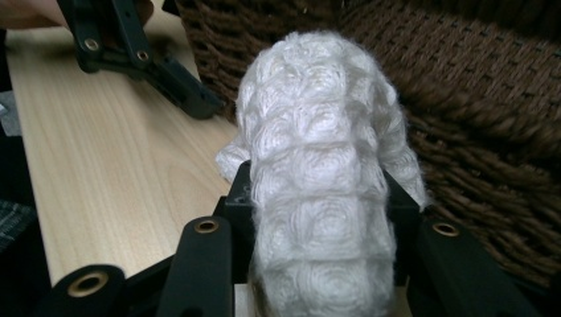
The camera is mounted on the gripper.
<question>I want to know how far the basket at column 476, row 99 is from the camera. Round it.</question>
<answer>I'd say 8 centimetres.</answer>
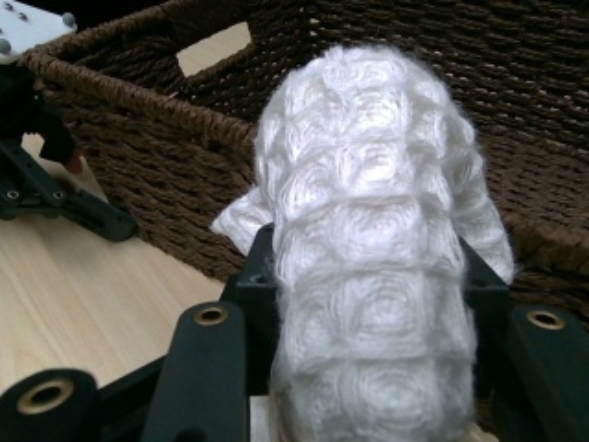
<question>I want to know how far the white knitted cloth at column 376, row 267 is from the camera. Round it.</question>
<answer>I'd say 6 centimetres.</answer>
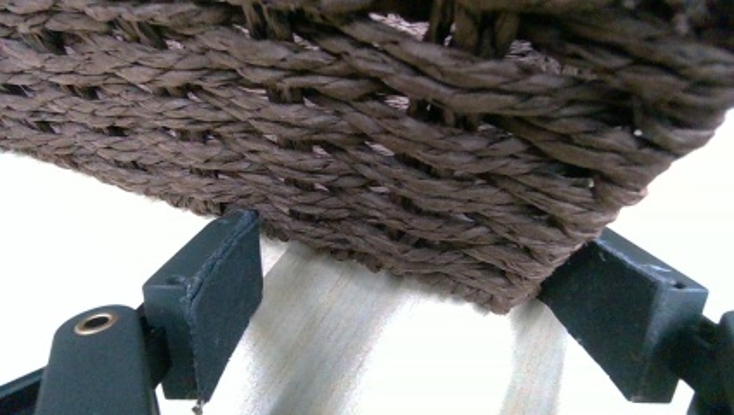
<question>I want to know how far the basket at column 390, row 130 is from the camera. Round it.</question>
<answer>I'd say 6 centimetres.</answer>
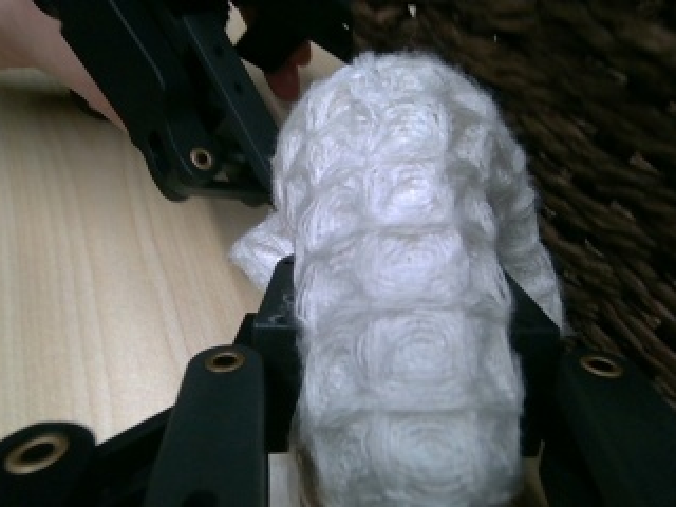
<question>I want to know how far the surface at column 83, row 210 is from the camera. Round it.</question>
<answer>I'd say 17 centimetres.</answer>
